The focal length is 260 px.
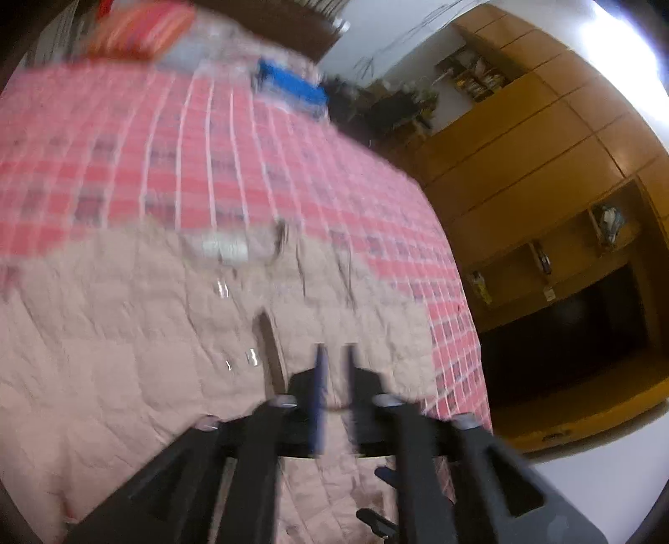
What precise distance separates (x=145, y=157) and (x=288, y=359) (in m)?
0.32

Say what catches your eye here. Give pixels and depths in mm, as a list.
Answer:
- jacket [125,334]: 155 mm
- neck label [223,248]: 269 mm

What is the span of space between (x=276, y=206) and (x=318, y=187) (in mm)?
122

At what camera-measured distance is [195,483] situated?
1.72 inches

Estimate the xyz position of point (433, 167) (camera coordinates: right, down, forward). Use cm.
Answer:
(75.2, -88.2, 169.6)

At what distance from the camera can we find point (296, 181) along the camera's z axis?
16.32 inches

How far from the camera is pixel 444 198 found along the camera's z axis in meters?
1.64

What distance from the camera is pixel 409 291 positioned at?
1.691 ft

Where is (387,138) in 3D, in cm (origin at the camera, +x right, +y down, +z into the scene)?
(47.9, -130.2, 201.0)

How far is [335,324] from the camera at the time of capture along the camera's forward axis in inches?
12.43

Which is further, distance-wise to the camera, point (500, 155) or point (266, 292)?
point (500, 155)

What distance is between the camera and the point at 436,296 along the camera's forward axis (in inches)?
22.99

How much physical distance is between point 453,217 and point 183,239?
172.5 cm

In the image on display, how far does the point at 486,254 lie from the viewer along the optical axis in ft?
4.68

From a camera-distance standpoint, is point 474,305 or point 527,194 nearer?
point 527,194

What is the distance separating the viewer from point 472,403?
1.777 feet

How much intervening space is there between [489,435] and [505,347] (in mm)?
2304

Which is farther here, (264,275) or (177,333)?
(264,275)
